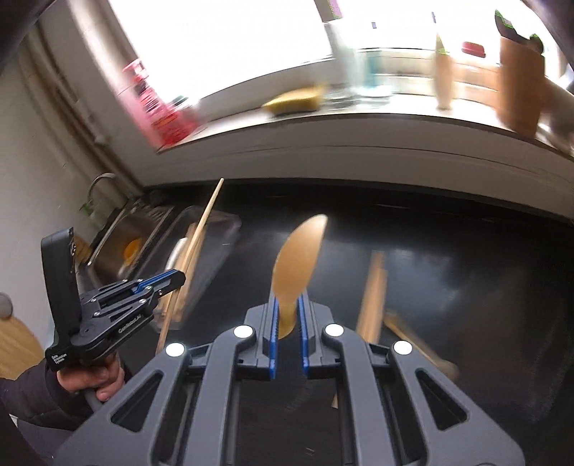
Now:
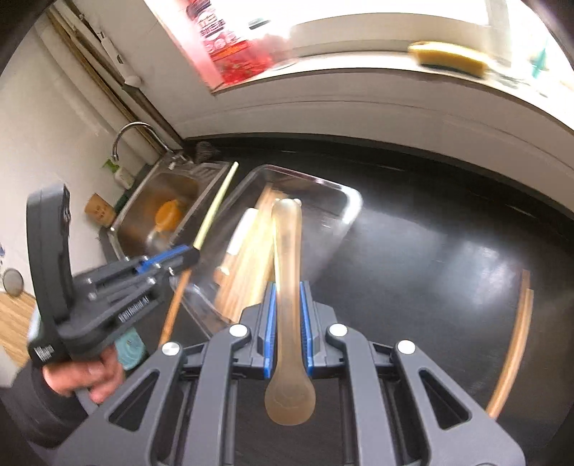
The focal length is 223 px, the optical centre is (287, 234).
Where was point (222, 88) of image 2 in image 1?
[163, 149]
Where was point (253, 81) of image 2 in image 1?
[182, 144]
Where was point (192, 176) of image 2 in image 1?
[148, 217]
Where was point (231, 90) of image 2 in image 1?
[169, 150]
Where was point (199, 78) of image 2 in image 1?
[148, 141]
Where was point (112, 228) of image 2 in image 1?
[89, 263]
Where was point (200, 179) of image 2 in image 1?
[153, 220]
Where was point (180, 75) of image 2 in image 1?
[135, 137]
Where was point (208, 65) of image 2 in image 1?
[152, 132]
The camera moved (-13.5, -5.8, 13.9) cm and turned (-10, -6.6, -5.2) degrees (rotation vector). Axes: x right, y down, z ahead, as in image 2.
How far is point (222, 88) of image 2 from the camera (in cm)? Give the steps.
Match in image 1: (163, 149)
Lens distortion: too large to triangulate
Estimated depth ≈ 39.4 cm
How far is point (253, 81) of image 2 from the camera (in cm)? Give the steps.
Match in image 1: (182, 144)
Lens distortion: too large to triangulate
Estimated depth ≈ 34.0 cm
